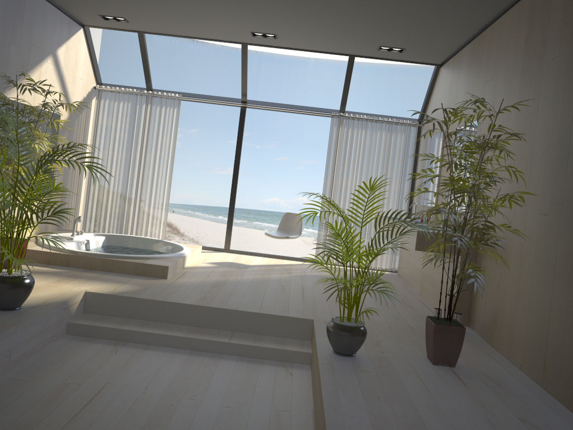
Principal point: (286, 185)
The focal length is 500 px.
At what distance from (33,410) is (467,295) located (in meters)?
3.35

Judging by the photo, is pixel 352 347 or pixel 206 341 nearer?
pixel 352 347

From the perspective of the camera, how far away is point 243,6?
4975mm

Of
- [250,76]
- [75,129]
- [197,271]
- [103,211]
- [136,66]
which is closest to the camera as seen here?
[197,271]

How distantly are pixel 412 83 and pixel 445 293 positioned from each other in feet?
42.9

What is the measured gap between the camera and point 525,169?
11.6 ft

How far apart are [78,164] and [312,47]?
3664mm

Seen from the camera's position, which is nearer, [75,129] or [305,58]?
[75,129]

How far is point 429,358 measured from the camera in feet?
10.6

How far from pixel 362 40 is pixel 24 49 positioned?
3602mm

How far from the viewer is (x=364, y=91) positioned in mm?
16947

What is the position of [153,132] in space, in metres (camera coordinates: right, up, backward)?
(-1.83, 0.73, -6.82)

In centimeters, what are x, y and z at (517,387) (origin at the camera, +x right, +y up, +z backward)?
(137, -120, -293)

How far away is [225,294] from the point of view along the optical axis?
4.40 meters

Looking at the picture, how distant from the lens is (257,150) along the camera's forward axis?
17179 millimetres

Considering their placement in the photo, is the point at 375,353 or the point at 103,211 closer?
the point at 375,353

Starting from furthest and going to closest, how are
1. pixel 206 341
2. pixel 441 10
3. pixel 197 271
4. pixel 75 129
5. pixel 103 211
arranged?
pixel 103 211 → pixel 75 129 → pixel 197 271 → pixel 441 10 → pixel 206 341

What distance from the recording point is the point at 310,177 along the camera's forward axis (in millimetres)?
17150

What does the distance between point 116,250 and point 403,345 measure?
375cm

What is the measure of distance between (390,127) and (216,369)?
4440 mm

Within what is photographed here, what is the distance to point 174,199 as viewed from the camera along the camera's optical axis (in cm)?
1664

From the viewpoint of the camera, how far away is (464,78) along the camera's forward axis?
17.1 feet

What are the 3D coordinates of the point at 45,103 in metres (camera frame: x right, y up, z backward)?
(-2.09, 0.71, -4.30)
